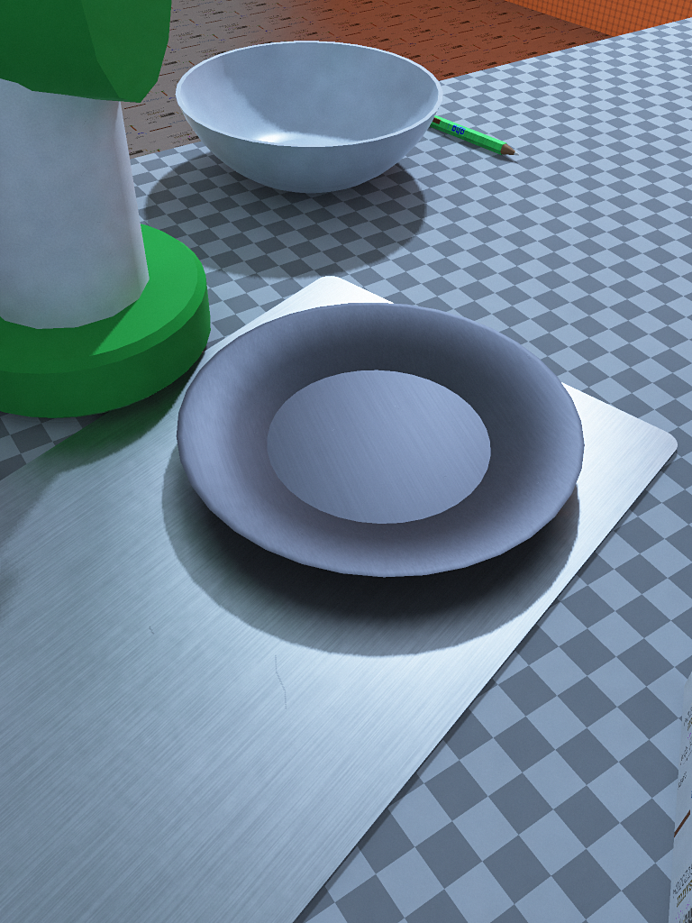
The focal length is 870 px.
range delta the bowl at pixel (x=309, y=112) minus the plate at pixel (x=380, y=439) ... 25 cm
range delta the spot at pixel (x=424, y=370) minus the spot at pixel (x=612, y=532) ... 7 cm
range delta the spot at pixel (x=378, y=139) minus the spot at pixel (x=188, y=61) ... -245 cm
